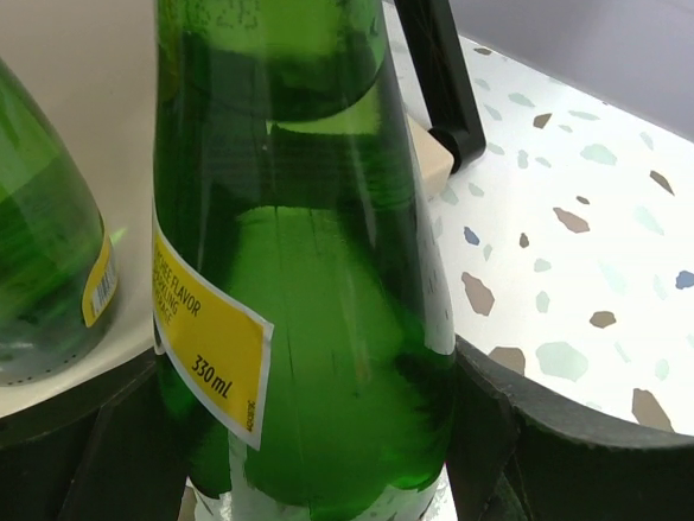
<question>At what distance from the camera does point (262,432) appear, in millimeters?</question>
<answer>Its depth is about 79 mm.</answer>
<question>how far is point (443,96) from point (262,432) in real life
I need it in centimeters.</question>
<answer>Looks like 20.1 cm.</answer>
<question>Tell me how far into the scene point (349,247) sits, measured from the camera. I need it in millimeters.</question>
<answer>About 73 mm from the camera.</answer>
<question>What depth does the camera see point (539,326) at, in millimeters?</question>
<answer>Roughly 213 mm from the viewpoint.</answer>
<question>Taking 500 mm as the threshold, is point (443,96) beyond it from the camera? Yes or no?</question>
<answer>No</answer>
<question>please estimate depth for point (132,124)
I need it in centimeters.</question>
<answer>Somewhere near 20.9 cm.</answer>
